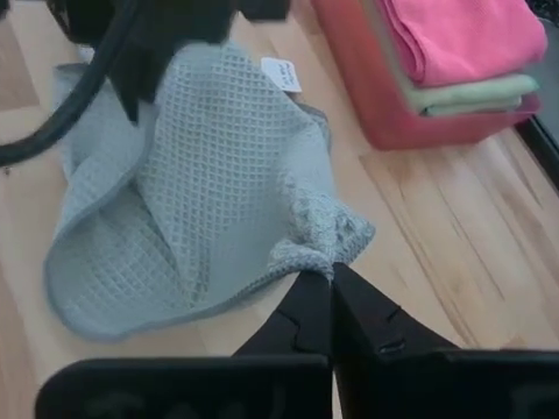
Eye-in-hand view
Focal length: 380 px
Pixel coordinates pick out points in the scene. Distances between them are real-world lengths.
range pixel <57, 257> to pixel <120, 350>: 71 millimetres
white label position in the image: <283, 73>
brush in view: No
